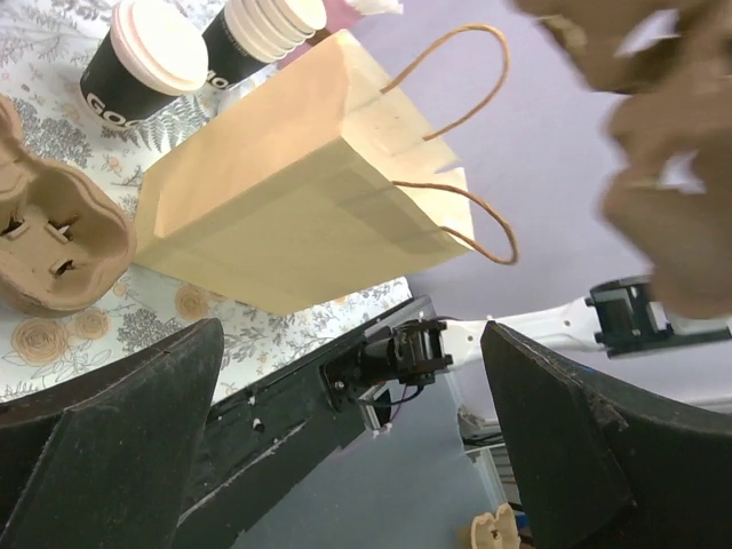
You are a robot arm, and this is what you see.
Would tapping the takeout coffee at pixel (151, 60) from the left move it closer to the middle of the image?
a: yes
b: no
a: yes
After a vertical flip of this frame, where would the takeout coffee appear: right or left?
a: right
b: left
b: left
